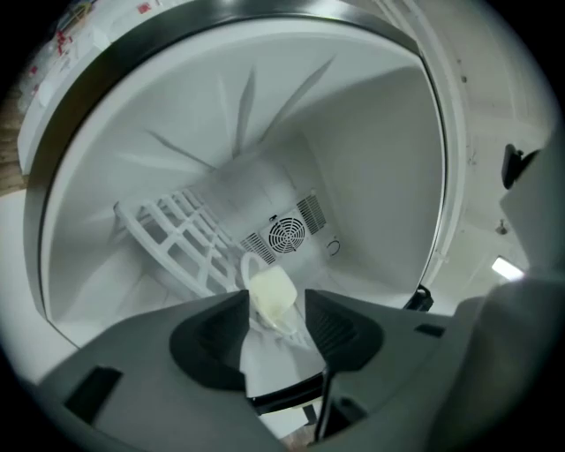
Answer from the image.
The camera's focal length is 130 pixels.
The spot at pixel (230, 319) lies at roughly 0.067 meters from the camera.
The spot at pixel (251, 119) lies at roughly 0.072 meters from the camera.
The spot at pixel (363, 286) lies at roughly 0.272 meters from the camera.
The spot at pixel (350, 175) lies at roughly 0.201 meters from the camera.
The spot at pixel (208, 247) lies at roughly 0.125 meters from the camera.
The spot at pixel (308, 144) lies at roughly 0.231 meters from the camera.
